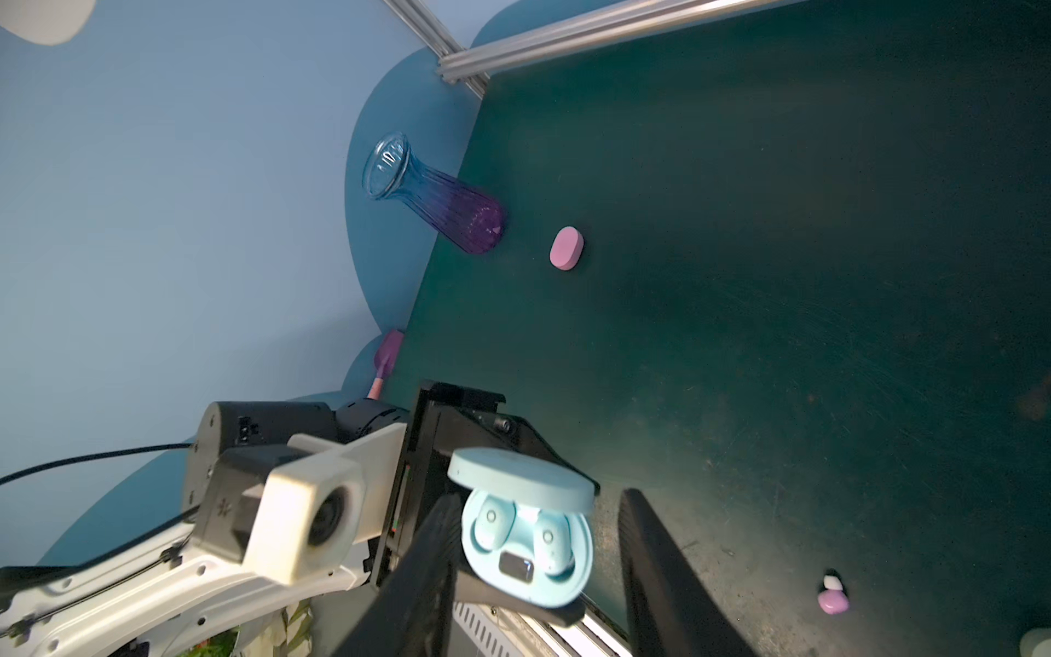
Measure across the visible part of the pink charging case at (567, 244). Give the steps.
True size ≈ 6.0 cm
Endpoints: (559, 268), (574, 228)
Apparent size = sqrt((574 - 559)^2 + (268 - 228)^2) = 43 px
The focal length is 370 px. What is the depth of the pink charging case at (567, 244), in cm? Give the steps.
Distance = focal length * true size / apparent size = 370 * 6.0 / 43 = 51.6 cm
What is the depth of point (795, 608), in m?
0.331
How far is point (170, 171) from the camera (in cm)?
49.9
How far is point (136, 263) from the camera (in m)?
0.496
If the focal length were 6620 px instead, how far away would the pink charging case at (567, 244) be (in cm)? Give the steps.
Distance = focal length * true size / apparent size = 6620 * 6.0 / 43 = 923.7 cm
